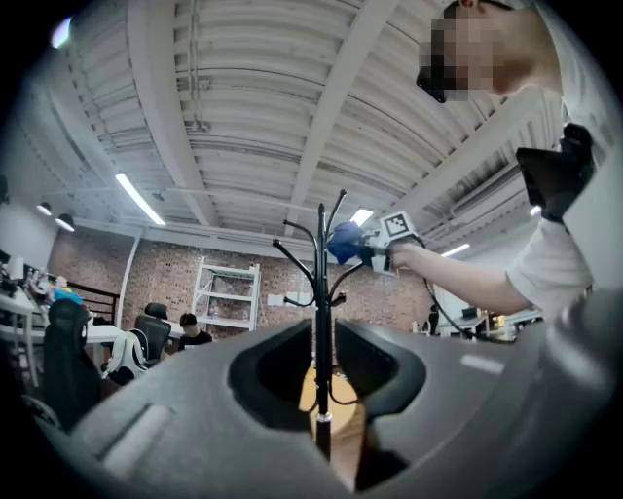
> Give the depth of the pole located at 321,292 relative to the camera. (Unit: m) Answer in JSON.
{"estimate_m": 0.407}
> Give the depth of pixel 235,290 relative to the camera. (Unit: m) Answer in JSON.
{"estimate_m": 2.333}
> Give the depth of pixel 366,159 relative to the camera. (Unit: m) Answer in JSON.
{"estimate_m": 1.404}
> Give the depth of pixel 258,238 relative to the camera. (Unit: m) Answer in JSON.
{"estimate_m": 2.486}
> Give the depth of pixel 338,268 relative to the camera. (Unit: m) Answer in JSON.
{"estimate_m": 3.045}
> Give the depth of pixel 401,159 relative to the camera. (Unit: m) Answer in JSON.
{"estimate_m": 1.336}
